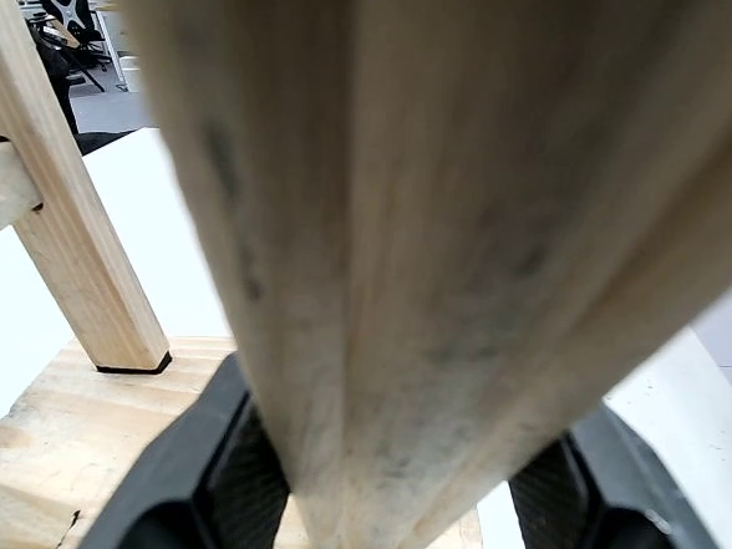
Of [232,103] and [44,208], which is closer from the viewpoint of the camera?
[232,103]

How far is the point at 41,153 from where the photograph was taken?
0.156 m

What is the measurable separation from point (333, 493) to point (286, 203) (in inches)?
2.36

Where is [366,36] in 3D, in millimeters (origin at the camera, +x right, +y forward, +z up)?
(0, 31, 18)

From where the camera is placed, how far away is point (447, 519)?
7.5 centimetres

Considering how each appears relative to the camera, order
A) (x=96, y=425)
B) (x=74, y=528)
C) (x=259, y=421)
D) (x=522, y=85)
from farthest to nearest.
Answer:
(x=96, y=425)
(x=74, y=528)
(x=259, y=421)
(x=522, y=85)

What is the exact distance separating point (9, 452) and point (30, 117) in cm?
15.7

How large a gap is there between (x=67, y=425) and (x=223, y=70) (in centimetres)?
23.7

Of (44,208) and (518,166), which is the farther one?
(44,208)

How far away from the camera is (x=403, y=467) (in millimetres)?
61

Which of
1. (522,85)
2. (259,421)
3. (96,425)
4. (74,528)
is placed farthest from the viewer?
(96,425)

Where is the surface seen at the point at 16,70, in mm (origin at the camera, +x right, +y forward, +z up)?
(-118, 138, 69)

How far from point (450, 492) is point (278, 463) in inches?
1.25

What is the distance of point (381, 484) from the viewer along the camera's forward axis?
6.6cm

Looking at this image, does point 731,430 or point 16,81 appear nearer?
point 16,81

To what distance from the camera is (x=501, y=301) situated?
4.0cm

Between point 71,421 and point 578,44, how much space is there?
0.259 meters

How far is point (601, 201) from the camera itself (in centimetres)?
3.3

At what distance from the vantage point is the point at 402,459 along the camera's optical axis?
0.060m

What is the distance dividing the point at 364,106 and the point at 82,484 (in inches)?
8.52

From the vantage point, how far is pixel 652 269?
35 millimetres

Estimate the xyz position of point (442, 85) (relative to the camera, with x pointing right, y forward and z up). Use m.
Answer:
(0.006, 0.031, 0.015)

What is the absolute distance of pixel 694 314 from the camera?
0.038 meters
